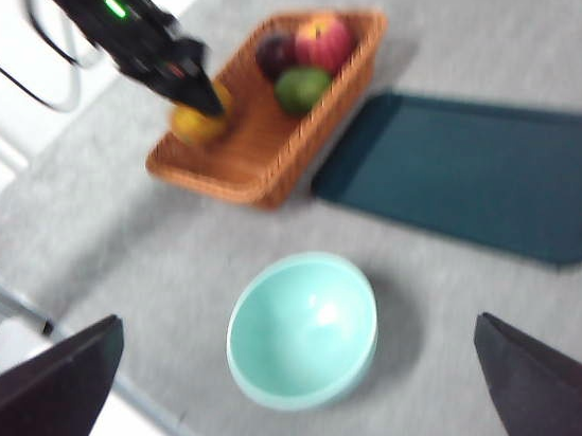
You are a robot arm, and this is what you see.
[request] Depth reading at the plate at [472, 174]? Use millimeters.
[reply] 440
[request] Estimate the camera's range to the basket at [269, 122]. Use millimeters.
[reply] 593
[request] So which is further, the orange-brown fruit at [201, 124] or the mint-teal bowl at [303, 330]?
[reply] orange-brown fruit
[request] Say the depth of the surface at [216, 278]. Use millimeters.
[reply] 490
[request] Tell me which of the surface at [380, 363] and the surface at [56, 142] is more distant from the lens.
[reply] surface at [56, 142]
